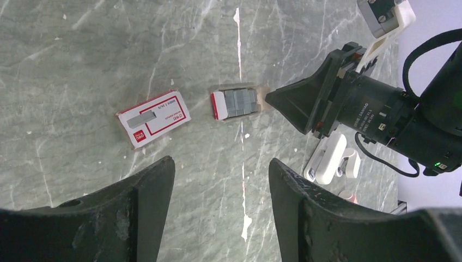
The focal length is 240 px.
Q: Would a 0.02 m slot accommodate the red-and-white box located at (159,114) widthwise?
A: No.
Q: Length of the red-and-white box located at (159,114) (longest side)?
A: 0.067 m.
